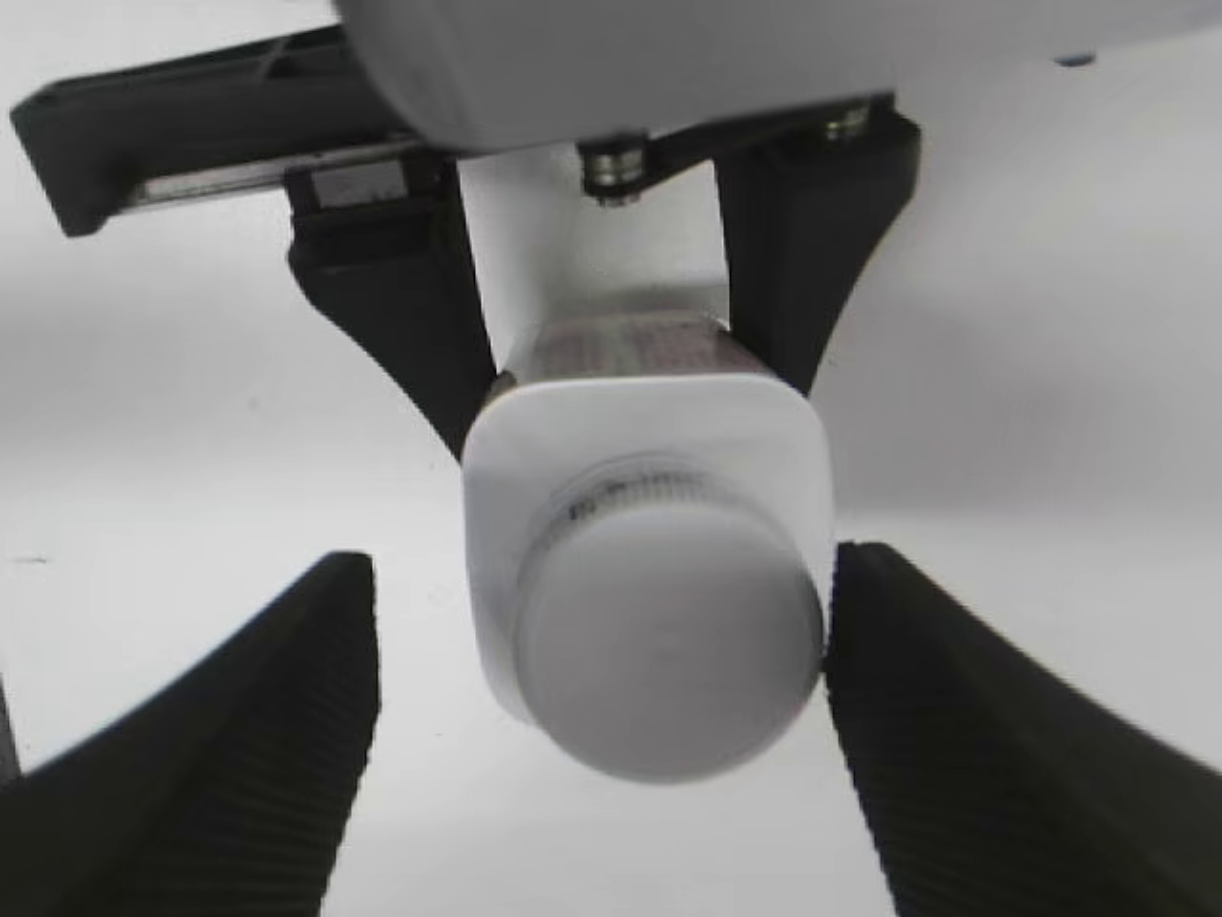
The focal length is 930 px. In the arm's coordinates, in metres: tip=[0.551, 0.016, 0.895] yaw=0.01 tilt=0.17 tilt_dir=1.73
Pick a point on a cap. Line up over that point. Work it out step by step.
Cap: pixel (667, 665)
Going straight down, the gripper lands at: (606, 620)
Offset right in the image ≈ 0.007 m
Offset up in the image ≈ 0.000 m
Image right, in the arm's axes = (cos(yaw), sin(yaw)) = (cos(0.01), sin(0.01)) = (1.000, 0.010)
Image up, in the arm's axes = (-sin(yaw), cos(yaw)) = (-0.010, 1.000)
Move = offset right · image right + offset up · image up = 0.007 · (1.000, 0.010) + 0.000 · (-0.010, 1.000) = (0.007, 0.000) m
New position = tip + move = (0.551, 0.016) + (0.007, 0.000) = (0.558, 0.016) m
Length of the move = √(0.007² + 0.000²) = 0.007 m
Lined up to begin with (within 0.02 m)? 0.007 < 0.02, so yes
